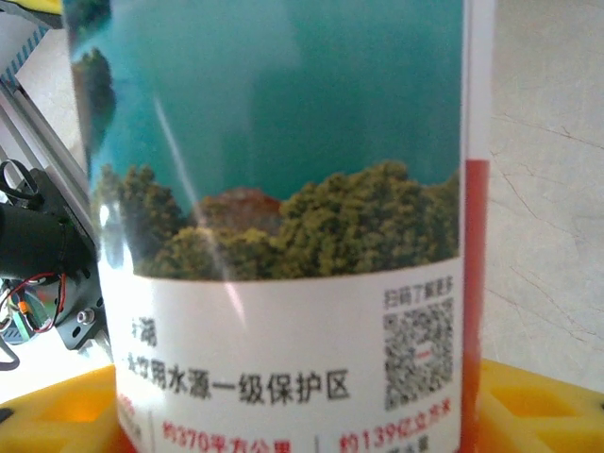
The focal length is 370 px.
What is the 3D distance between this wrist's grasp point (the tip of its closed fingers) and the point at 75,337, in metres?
0.295

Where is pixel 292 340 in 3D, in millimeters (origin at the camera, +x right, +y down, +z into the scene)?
(-1, 14, 47)

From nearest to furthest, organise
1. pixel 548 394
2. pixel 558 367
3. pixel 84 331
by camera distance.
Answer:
pixel 548 394
pixel 558 367
pixel 84 331

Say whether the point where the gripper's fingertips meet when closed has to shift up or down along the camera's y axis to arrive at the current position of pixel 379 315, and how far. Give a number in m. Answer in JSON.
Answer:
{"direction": "up", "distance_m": 0.024}

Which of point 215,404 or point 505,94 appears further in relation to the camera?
point 505,94

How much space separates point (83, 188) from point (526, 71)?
38.4cm

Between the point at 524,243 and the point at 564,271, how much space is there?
0.023 metres

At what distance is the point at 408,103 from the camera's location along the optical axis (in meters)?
0.049

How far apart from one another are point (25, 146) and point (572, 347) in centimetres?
52.9

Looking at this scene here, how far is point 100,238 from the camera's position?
0.055m

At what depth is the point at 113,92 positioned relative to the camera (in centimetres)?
4.9

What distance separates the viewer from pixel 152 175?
48 mm

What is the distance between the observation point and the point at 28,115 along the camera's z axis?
1.423 ft

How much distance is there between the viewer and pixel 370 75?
0.047m

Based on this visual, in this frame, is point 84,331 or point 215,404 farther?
point 84,331

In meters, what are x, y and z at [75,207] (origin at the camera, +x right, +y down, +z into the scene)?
(-0.219, -0.020, 0.361)

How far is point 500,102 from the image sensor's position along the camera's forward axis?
228 millimetres

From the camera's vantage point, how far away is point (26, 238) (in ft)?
0.998

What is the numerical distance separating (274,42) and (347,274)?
0.030 meters

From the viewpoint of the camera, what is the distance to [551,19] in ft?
0.748

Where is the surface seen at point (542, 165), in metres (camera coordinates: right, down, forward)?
(0.141, -0.036, 0.212)

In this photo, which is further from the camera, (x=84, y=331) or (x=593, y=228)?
(x=84, y=331)

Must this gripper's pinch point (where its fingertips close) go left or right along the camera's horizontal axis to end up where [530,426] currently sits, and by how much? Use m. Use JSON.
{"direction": "right", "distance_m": 0.035}

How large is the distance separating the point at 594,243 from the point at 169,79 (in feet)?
0.752

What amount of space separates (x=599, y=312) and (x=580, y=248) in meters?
0.033

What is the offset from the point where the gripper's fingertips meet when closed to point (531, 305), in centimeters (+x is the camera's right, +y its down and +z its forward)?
(12.5, 0.7, 10.6)

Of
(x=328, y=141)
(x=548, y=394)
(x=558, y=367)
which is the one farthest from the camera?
(x=558, y=367)
